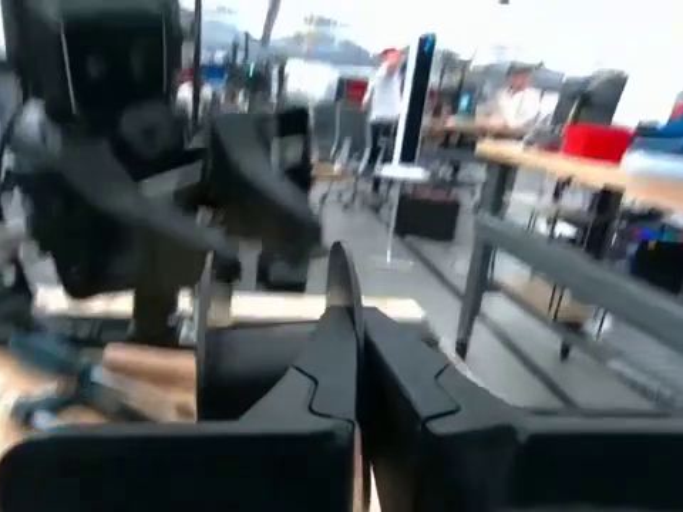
Query: Measured from the camera, is the point at 293,216 farther than the point at 407,354? Answer in JSON.
Result: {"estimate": true}
Query: In this image, is the point at 71,251 over 7.8 centimeters away from the camera? Answer in JSON.
Result: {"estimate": true}
Query: Report the depth difference of the point at 679,71 with respect to the point at 464,398. Answer in centimetres. Answer in JSON.
Result: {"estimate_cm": 344.0}
Query: I'd like to know the distance between the point at 293,216 and the point at 387,36. Answer in centimetres. Answer in JSON.
Result: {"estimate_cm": 557.1}
Query: Find the depth of the point at 340,86. Answer in centimetres. Answer in JSON.
Result: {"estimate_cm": 521.9}
Query: I need to know if the point at 387,36 is closer than 1000 centimeters to the camera. Answer in JSON.
Result: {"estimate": true}
